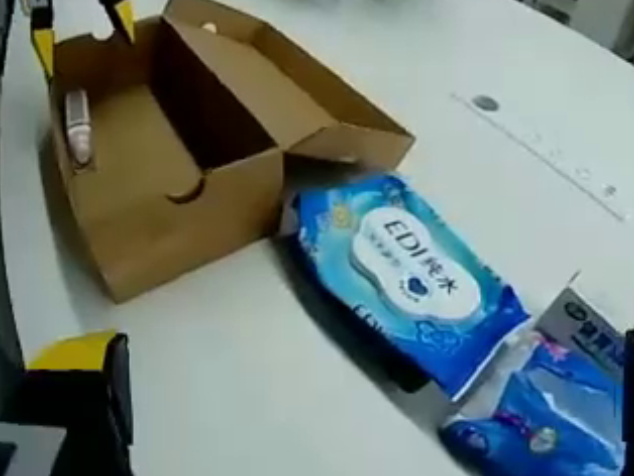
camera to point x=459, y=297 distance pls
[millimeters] 286 millimeters.
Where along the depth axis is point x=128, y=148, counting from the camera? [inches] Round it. 16 inches.
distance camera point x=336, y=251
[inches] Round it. 12 inches.
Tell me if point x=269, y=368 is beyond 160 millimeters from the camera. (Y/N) Y.
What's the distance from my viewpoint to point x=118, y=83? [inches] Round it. 18 inches.
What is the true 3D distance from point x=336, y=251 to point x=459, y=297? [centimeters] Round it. 9 centimeters.
